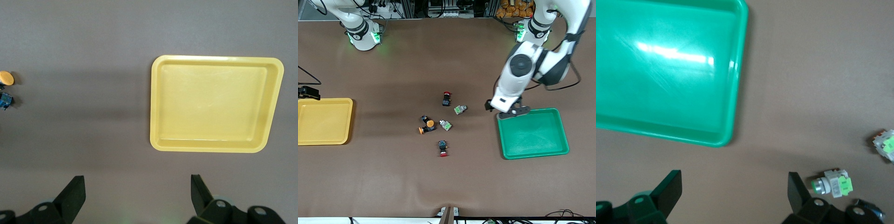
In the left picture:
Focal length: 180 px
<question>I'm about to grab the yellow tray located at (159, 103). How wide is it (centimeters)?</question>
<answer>33.2 centimeters</answer>
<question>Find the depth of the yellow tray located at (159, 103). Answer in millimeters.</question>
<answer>497 millimeters</answer>
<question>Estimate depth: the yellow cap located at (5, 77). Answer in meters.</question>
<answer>0.462 meters</answer>
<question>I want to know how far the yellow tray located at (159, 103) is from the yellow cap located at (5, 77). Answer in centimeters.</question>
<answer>40.6 centimeters</answer>
